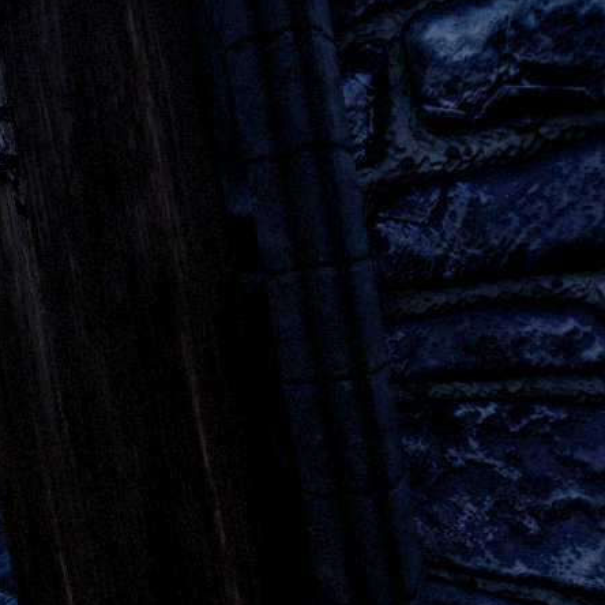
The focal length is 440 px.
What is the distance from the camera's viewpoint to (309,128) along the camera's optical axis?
662 millimetres

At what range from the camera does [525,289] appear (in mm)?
842

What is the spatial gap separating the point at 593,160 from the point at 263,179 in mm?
564

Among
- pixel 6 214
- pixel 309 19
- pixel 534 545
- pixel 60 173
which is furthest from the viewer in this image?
pixel 534 545

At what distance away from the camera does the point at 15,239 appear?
2.86 feet

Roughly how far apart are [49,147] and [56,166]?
0.04 metres

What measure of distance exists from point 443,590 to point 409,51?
115 centimetres

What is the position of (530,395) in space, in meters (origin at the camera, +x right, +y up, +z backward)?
(0.43, -0.17, -0.87)

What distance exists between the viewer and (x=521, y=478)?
908 mm

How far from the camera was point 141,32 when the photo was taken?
1.99 ft

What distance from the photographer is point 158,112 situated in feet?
2.05

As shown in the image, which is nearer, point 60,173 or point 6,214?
point 60,173

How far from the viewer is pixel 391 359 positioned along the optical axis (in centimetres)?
99

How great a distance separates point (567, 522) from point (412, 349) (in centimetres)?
42

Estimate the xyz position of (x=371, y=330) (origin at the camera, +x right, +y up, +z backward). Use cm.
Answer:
(11, -4, -71)

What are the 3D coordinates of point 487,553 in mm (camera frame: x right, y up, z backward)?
(378, -515, -968)

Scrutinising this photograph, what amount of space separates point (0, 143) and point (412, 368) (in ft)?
3.08

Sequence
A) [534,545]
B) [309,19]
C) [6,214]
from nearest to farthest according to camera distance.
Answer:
[309,19] < [6,214] < [534,545]

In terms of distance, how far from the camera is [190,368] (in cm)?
65

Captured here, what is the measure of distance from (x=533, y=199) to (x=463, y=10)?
0.38 metres

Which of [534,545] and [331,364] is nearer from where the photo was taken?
[331,364]

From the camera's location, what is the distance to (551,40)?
75 cm
